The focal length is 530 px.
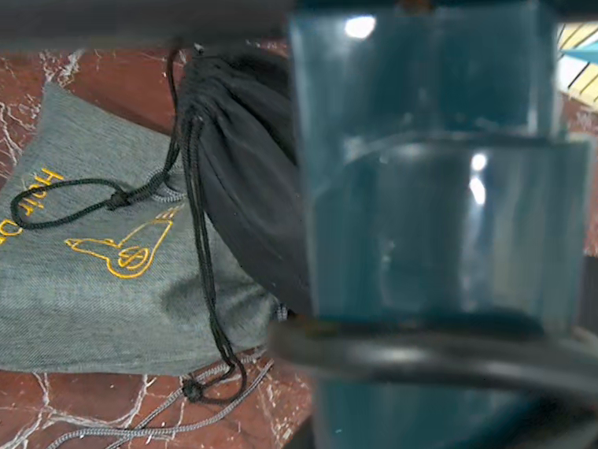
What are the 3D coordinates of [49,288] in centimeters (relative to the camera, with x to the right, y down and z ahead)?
(-13.9, 3.8, 35.7)

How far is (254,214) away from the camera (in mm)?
320

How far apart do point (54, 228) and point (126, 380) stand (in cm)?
10.6

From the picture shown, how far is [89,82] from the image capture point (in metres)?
0.549

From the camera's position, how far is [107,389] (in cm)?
40.5

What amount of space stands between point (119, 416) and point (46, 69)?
1.017 feet

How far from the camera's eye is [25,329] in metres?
0.369

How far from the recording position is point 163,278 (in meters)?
0.349

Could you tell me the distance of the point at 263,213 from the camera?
319mm

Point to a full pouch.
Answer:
(245,162)

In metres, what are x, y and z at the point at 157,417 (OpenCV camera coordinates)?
(-0.092, 0.126, 0.394)

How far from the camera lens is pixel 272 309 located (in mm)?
382

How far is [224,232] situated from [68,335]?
4.66 inches

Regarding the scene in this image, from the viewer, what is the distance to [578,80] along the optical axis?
58.3 centimetres

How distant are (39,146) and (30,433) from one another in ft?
0.588
